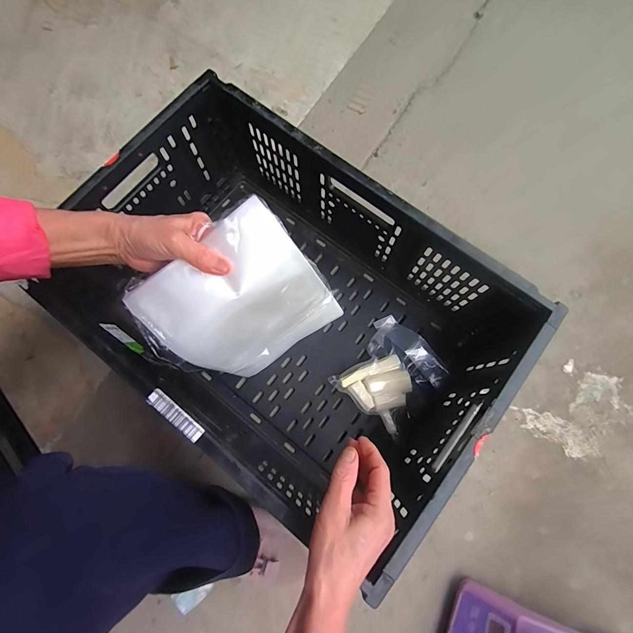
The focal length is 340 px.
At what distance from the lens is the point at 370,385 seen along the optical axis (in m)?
0.564

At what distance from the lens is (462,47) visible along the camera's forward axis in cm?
79.3

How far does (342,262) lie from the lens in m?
0.659

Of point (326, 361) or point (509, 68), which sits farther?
point (509, 68)

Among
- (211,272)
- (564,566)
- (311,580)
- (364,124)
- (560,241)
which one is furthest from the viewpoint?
(364,124)

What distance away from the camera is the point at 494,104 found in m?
0.746

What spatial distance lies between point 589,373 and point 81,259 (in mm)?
809

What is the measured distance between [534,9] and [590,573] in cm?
118.9

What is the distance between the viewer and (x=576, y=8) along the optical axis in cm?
81.5

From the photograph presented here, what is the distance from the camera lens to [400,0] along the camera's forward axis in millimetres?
837

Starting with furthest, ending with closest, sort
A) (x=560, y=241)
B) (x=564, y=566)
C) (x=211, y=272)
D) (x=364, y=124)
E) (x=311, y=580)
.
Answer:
1. (x=364, y=124)
2. (x=560, y=241)
3. (x=564, y=566)
4. (x=211, y=272)
5. (x=311, y=580)

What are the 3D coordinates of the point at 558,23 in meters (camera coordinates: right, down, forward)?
(0.569, -0.691, 0.805)

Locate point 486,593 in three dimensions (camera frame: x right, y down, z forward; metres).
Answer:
(0.259, 0.422, 0.521)

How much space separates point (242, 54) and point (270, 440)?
2.831 feet

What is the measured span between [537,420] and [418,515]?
379 millimetres

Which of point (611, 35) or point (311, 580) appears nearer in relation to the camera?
point (311, 580)

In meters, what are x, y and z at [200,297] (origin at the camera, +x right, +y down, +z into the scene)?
(-0.116, -0.019, 0.342)

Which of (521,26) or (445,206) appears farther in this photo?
(521,26)

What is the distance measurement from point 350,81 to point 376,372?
664 mm

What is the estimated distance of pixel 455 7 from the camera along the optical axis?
829 mm

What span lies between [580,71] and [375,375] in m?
0.830

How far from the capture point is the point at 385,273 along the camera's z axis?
647 millimetres

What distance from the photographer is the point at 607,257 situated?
673 mm
